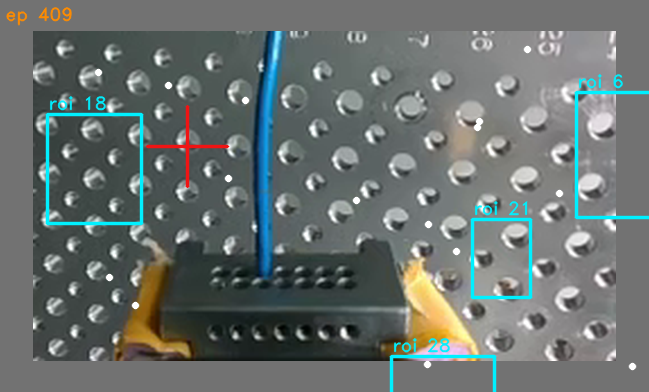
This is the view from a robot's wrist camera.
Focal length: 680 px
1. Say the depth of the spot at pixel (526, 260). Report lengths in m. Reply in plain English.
About 0.240 m from the camera.
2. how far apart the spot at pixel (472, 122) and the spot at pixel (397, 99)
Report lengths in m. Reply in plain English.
They're about 0.026 m apart.
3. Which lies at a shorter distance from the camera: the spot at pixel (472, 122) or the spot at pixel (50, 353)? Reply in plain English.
That would be the spot at pixel (472, 122).
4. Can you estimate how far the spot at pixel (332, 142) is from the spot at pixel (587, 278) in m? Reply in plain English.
Around 0.098 m, point to point.
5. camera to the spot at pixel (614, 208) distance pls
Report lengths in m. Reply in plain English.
Maybe 0.230 m.
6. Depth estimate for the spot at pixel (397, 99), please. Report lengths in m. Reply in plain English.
Its depth is about 0.232 m.
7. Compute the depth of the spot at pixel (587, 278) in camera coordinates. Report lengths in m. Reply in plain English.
I'd say 0.238 m.
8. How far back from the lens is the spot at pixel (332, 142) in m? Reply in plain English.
I'd estimate 0.242 m.
